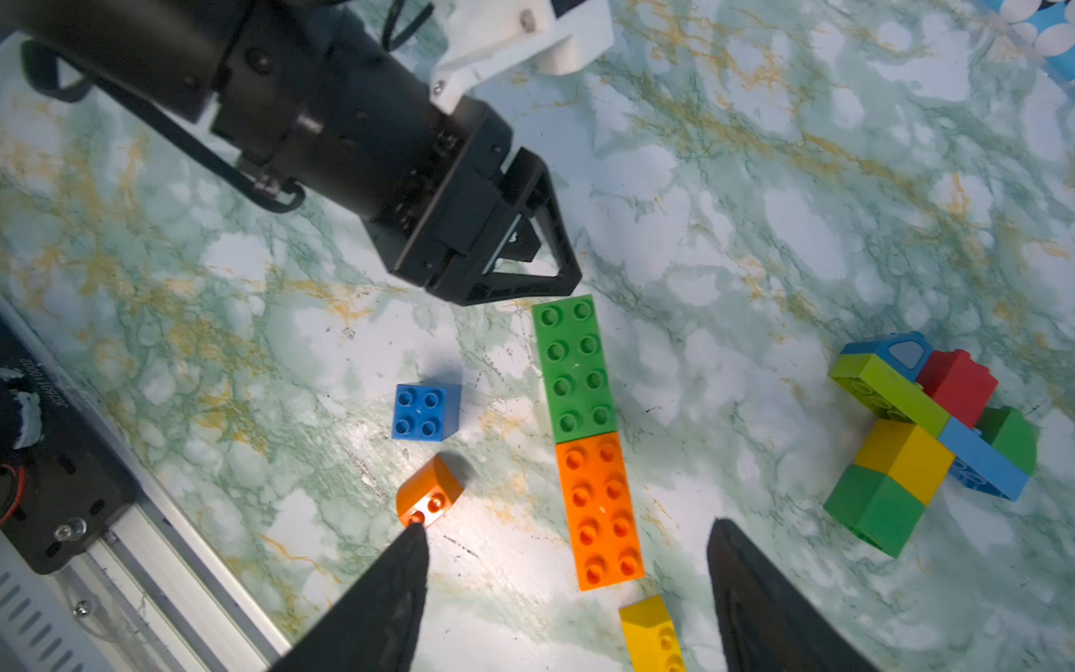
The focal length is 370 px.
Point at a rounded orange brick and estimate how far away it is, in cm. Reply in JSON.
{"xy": [431, 492], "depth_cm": 24.0}
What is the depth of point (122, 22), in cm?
9.4
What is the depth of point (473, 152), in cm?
13.6
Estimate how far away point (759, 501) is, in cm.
27.5
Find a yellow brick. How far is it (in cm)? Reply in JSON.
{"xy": [648, 634], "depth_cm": 23.6}
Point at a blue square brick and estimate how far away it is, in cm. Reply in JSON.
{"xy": [426, 412], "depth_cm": 23.8}
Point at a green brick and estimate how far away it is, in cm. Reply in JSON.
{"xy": [573, 367], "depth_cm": 18.5}
